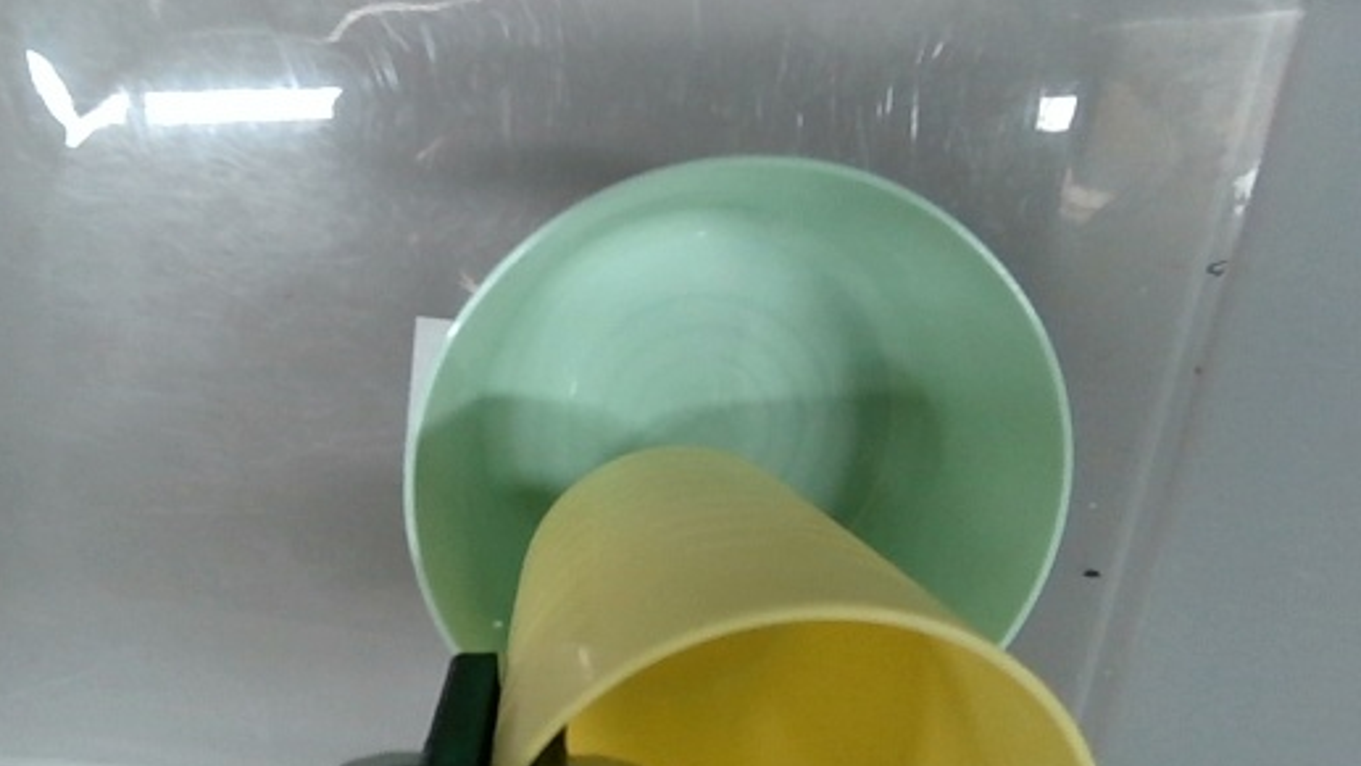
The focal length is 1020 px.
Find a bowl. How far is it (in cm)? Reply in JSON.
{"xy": [746, 346], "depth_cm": 22.3}
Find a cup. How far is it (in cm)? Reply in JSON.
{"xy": [772, 698], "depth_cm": 19.1}
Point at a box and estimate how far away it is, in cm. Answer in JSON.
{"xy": [114, 411], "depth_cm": 22.1}
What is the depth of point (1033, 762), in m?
0.134
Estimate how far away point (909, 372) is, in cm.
21.7
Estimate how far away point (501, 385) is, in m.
0.217
